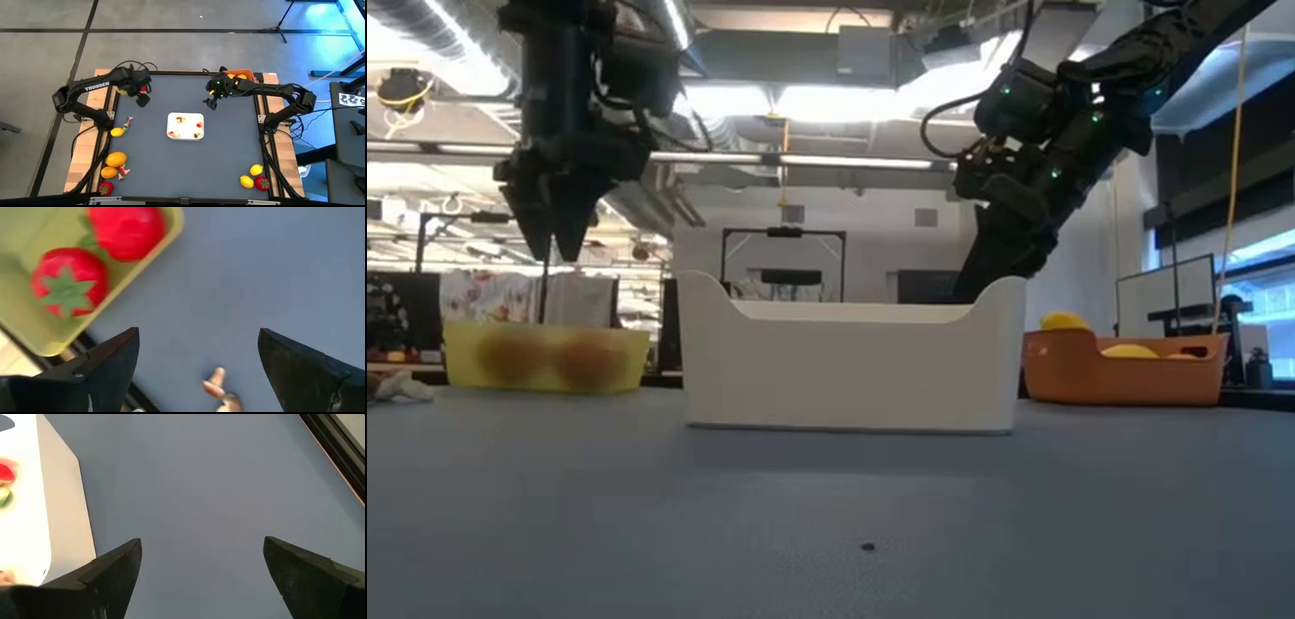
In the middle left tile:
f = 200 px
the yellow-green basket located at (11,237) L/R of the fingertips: left
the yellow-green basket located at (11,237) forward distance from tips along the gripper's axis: 13.8 cm
